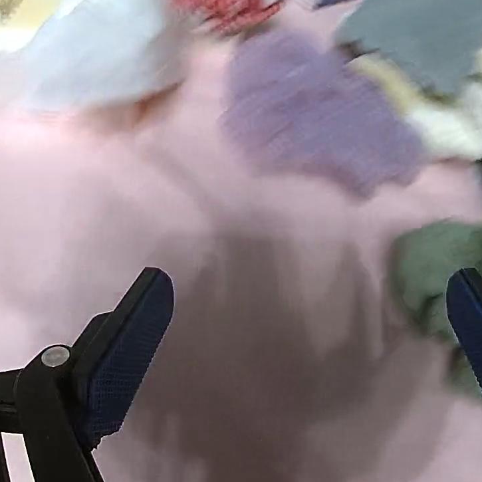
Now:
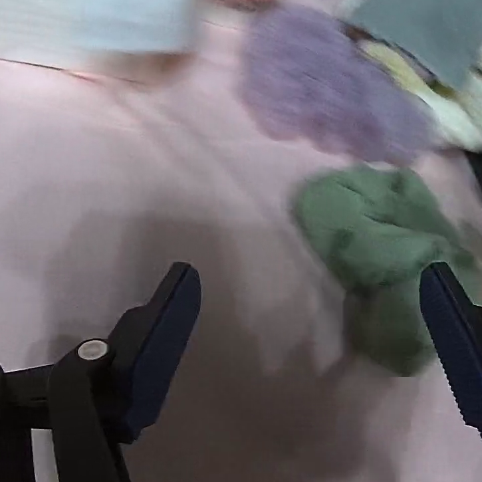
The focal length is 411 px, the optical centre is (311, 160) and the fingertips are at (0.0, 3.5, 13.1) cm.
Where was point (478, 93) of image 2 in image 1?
[478, 99]
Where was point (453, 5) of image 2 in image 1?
[444, 10]
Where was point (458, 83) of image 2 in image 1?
[455, 91]
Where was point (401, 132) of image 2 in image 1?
[392, 149]
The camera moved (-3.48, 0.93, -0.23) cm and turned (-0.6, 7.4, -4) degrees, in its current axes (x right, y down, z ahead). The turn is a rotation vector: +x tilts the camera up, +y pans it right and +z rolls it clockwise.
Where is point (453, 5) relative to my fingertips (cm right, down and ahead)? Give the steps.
Match in image 1: (444, 10)
Lens distortion: large, but it has little effect on this depth
With the camera's turn undone = (444, 10) rotated by (0.6, -7.4, 4) degrees = (398, 18)
Shift in x = 398 - 453 = -55 px
Pixels from centre = 398 - 311 = 87 px
Depth = (focal length × move right - pixels from centre × move ahead) / shift = (411 × (-3.48) - 87 × (-0.23)) / (-55) = (-1430.28 - (-20.01)) / (-55) = -1410.27 / (-55) = 25.6 cm
Right of the camera ≈ 9.7 cm
Down from the camera ≈ -10.6 cm
Offset = (right, down, depth) - fingertips = (9.7, -10.6, 25.6) - (0.0, 3.5, 13.1) = (9.7, -14.1, 12.5) cm
If I closed now, would that point be between the fingertips? no
